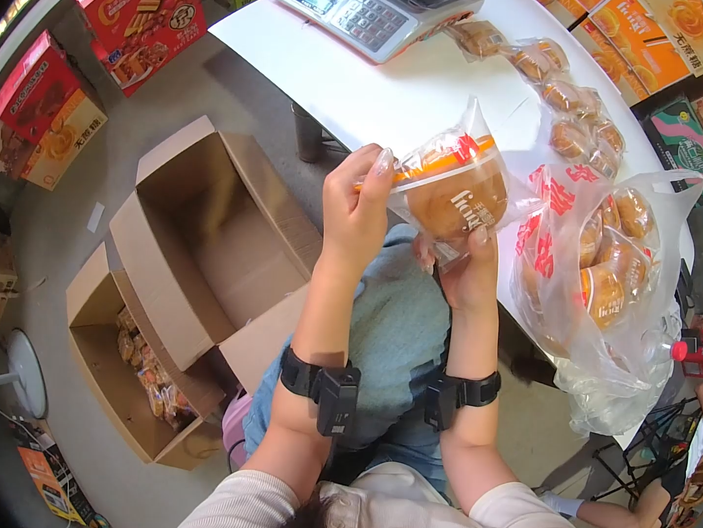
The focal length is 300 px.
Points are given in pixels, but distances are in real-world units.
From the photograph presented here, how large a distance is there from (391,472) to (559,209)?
1.323ft

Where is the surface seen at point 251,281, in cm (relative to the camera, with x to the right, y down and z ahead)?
(-28.0, 4.9, 80.4)

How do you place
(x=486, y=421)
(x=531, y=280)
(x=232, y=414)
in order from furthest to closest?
(x=232, y=414)
(x=531, y=280)
(x=486, y=421)

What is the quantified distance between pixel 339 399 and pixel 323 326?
67 millimetres

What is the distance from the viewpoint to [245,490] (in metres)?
0.177

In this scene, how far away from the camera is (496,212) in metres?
0.200

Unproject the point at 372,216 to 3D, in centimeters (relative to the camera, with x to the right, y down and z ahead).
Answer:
(1.5, -3.2, 20.7)

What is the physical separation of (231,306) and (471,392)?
0.696 meters

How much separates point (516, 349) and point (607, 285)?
0.740m

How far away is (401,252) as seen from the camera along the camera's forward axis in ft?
1.062

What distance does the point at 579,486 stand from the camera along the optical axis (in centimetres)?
92.7

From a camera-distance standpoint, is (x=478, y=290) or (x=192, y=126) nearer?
(x=478, y=290)

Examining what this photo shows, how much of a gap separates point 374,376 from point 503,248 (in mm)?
285

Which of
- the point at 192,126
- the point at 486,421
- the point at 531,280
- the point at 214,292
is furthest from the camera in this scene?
the point at 214,292

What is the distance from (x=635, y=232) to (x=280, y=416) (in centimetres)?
54.1

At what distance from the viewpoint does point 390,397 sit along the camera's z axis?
1.010 ft

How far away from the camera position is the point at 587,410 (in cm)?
39.5

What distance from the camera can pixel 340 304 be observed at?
0.863 feet

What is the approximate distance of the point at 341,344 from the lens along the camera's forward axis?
0.276m

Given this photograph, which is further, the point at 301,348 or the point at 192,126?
the point at 192,126

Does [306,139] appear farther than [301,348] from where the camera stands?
Yes

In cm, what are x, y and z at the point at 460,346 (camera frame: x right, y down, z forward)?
(11.6, 8.9, 30.0)

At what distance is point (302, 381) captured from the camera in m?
0.264
